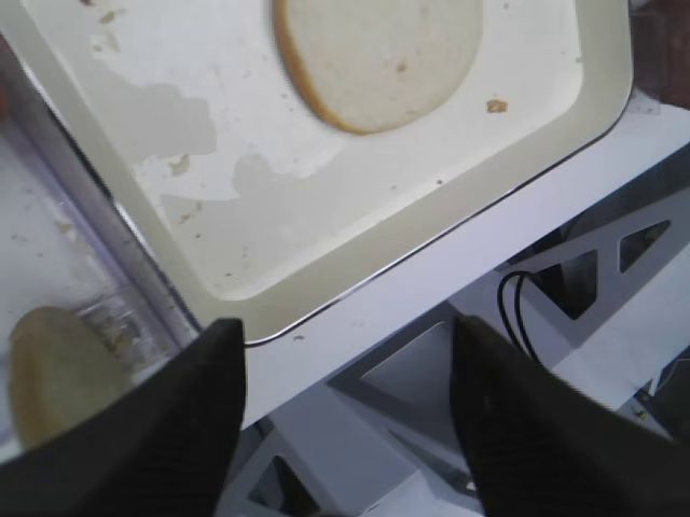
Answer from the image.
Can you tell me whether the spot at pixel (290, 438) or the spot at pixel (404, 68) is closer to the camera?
spot at pixel (404, 68)
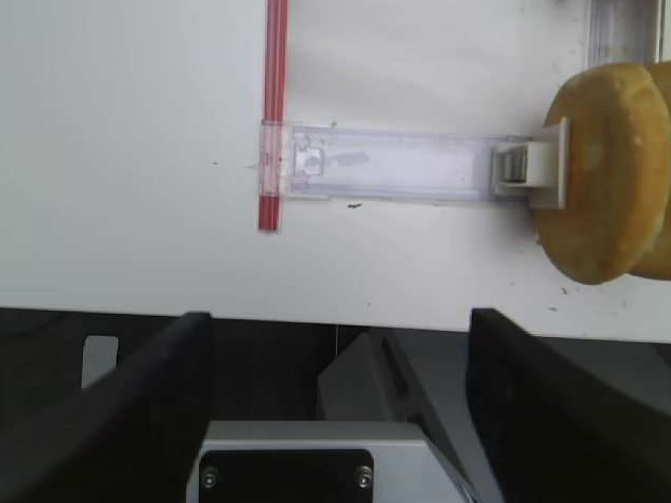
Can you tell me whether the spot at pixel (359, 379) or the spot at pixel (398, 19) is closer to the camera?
spot at pixel (398, 19)
